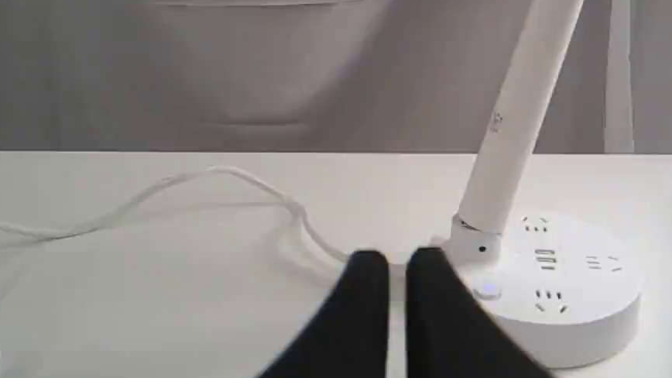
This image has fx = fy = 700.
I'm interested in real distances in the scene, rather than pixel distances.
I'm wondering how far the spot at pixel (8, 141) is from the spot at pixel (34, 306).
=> about 119.4 centimetres
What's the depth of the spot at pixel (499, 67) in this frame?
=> about 140.5 centimetres
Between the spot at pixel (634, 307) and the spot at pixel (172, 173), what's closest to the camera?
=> the spot at pixel (634, 307)
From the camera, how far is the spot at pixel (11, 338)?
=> about 47.4 centimetres
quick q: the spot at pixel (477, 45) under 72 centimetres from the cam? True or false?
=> false
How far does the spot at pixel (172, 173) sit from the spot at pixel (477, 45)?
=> about 88.1 centimetres
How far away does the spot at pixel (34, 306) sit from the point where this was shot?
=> about 50.4 centimetres
